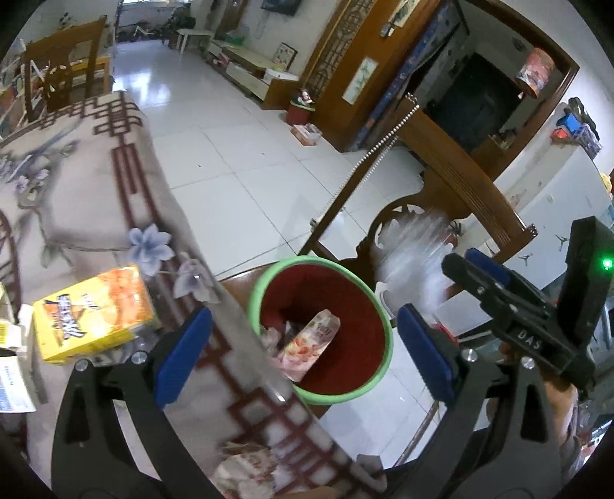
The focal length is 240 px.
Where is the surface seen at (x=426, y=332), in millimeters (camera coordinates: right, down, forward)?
(51, 39, 85)

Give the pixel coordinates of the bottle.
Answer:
(415, 257)

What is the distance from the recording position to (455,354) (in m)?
0.07

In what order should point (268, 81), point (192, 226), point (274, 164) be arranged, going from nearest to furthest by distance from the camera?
point (192, 226), point (274, 164), point (268, 81)

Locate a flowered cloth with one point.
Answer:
[77,200]

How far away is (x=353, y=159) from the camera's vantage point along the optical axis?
222.2 centimetres

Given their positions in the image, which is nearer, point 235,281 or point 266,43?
point 235,281

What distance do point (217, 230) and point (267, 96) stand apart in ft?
5.58

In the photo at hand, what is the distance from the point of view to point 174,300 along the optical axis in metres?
0.20

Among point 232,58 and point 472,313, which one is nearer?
point 472,313

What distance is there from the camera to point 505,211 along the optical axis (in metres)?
0.36

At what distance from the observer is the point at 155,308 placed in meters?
0.19

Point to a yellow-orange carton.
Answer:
(92, 315)

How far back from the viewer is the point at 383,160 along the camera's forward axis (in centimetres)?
254.2

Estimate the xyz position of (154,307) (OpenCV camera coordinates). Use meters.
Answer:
(-0.147, 0.066, 0.191)

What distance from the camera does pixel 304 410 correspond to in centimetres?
19.3

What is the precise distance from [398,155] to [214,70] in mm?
2835

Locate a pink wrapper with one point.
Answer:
(246, 468)

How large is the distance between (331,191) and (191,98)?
1.69 meters

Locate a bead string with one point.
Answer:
[399,124]

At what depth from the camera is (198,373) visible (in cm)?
17.4

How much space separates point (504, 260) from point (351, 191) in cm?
40.1
